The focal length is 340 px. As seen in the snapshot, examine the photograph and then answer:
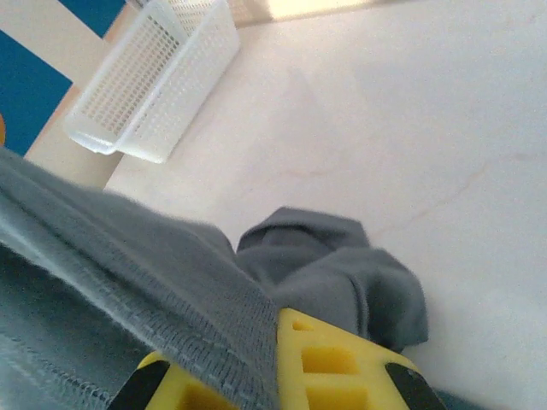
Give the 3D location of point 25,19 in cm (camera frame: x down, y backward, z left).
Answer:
(-32.1, -57.6, 42.6)

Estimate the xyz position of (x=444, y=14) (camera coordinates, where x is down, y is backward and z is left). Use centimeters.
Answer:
(-23.9, -41.8, -21.7)

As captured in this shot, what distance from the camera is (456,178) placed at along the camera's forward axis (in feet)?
1.070

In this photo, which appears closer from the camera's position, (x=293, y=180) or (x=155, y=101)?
(x=293, y=180)

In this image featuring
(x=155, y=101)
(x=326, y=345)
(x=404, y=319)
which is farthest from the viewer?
(x=155, y=101)

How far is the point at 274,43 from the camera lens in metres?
0.581

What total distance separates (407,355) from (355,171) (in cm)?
19.9

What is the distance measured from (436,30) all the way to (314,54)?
171mm

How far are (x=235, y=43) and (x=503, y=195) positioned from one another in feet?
1.648

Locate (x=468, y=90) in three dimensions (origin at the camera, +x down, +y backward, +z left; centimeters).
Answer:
(-12.3, -35.8, -21.2)

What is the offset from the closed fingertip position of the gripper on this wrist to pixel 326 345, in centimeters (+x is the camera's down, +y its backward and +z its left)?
(-0.4, 2.3, -1.0)

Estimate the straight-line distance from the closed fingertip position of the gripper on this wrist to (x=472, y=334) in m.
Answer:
0.246

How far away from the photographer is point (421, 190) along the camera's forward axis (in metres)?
0.339

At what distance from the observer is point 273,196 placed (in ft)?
1.430

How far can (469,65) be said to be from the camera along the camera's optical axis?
37.1cm

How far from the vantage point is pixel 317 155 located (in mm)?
428

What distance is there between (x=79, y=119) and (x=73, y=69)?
96 mm

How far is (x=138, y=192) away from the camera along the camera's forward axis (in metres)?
0.600

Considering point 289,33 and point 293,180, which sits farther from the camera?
point 289,33

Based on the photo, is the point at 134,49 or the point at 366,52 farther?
the point at 134,49

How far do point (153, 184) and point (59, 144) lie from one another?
9.18 inches

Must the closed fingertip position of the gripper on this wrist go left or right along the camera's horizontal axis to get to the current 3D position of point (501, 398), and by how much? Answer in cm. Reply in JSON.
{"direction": "right", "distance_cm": 16.6}

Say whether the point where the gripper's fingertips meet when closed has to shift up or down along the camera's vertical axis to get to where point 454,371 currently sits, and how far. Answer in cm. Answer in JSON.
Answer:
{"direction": "down", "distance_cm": 9.8}

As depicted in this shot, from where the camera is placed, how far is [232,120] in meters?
0.550

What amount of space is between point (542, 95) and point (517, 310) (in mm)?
207

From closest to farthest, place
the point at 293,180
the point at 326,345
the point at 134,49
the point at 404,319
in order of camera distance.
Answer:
the point at 326,345 → the point at 404,319 → the point at 293,180 → the point at 134,49

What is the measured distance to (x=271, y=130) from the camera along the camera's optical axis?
491mm
